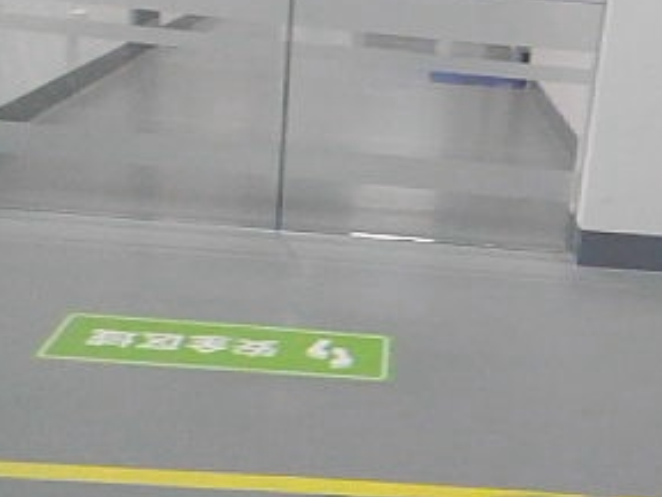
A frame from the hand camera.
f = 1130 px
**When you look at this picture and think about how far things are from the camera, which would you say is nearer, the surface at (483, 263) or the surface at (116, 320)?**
surface at (116, 320)

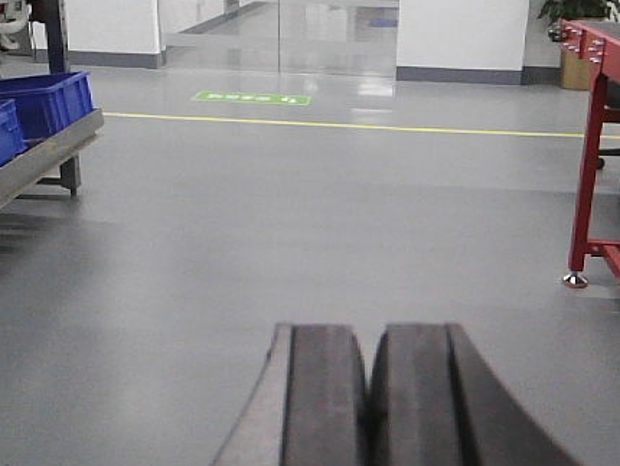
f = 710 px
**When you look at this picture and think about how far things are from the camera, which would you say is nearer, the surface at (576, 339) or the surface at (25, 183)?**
surface at (576, 339)

